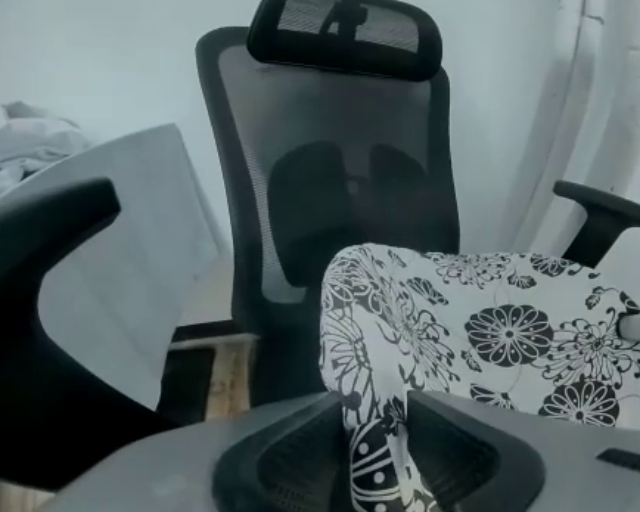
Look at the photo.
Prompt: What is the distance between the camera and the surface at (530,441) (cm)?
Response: ~3.2 cm

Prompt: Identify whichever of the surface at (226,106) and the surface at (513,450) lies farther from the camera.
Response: the surface at (226,106)

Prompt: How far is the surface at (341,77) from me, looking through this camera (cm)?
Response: ~34.7 cm

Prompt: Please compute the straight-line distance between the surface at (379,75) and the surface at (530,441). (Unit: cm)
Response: ~51.3 cm

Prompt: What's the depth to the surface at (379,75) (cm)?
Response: ~35.6 cm

